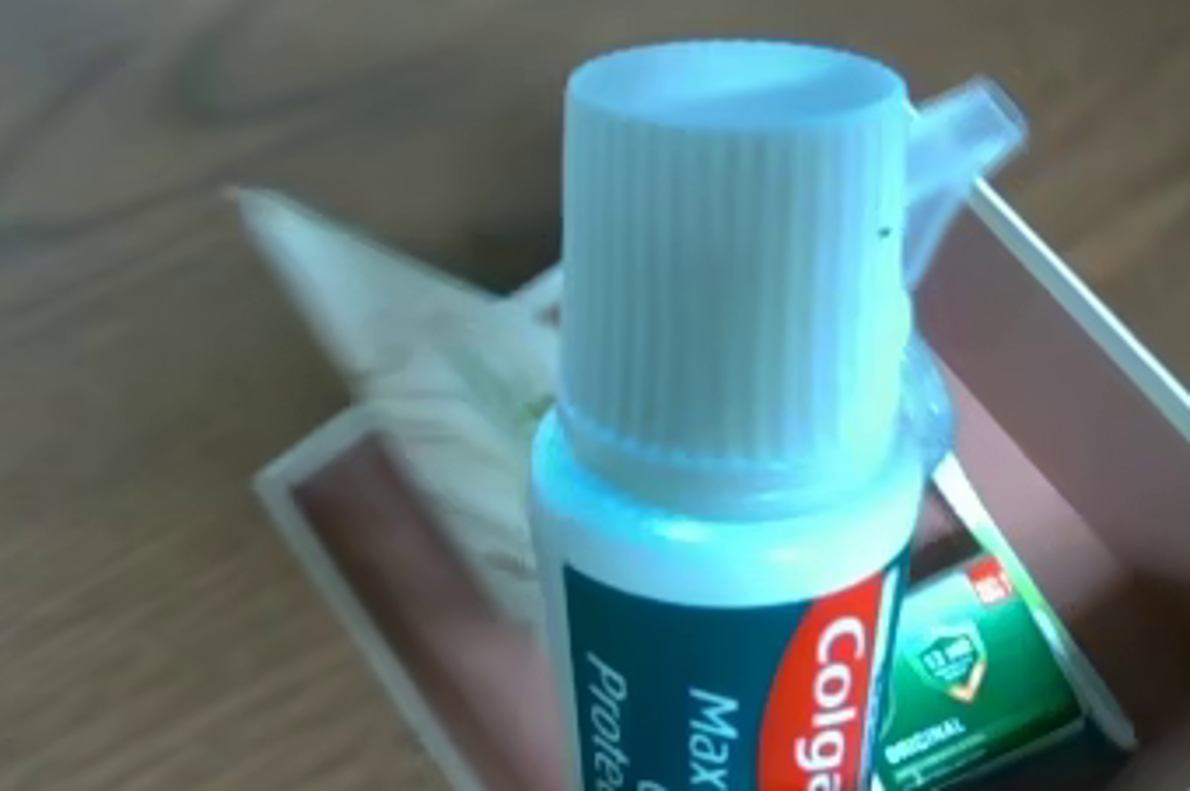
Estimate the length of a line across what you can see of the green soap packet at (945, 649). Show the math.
Physical size ≈ 5.2 cm
Edge pixels: (918, 586), (994, 763)
Apparent size = √((994 - 918)² + (763 - 586)²) = 193 px
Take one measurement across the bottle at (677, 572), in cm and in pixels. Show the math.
Physical size ≈ 2.0 cm
Edge pixels: (540, 572), (901, 572)
Apparent size = 901 - 540 = 361 px
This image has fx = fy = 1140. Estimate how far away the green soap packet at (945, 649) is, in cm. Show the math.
Depth = focal length × physical size / apparent size = 1140 × 5.2 / 193 = 30.7 cm
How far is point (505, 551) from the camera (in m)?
0.219
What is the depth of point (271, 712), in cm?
34.1
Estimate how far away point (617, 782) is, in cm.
6.6
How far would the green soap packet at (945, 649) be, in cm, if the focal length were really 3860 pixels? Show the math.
Depth = focal length × physical size / apparent size = 3860 × 5.2 / 193 = 104.0 cm
